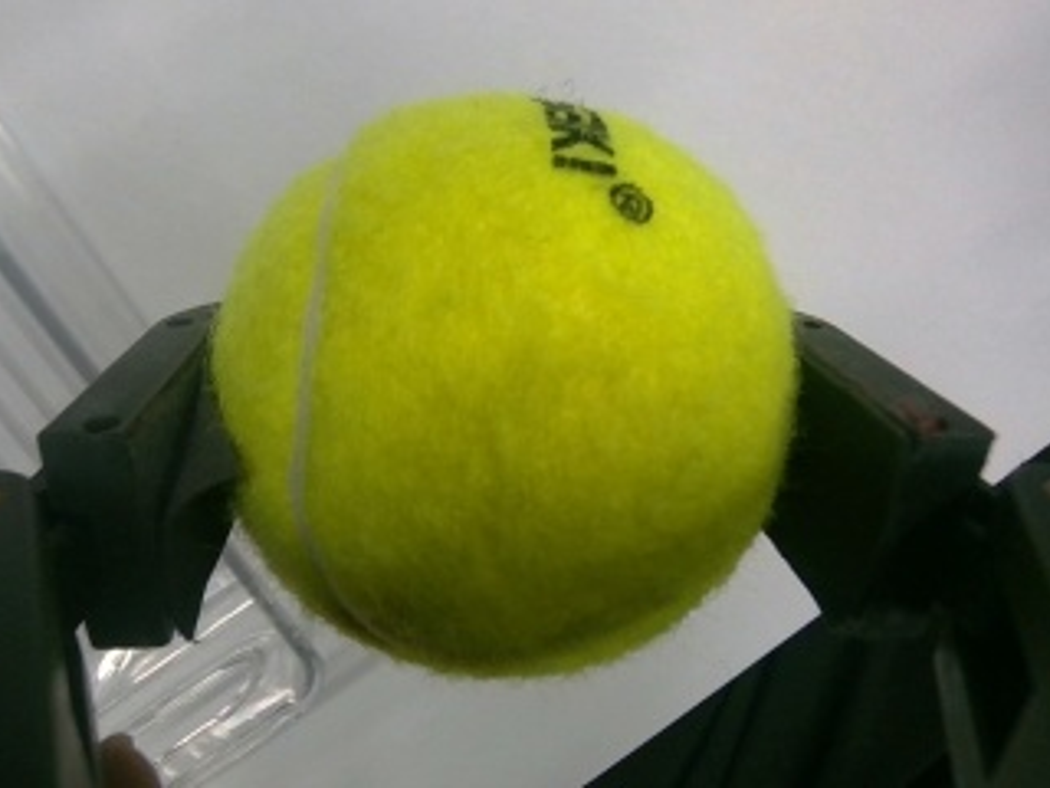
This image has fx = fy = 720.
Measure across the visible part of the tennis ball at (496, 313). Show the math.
True span ≈ 5.8 cm
Edge pixels: (466, 97), (548, 672)
Span in pixels = √((548 - 466)² + (672 - 97)²) = 581 px
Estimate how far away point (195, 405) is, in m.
0.080
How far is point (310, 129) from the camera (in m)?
0.210
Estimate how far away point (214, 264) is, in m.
0.210
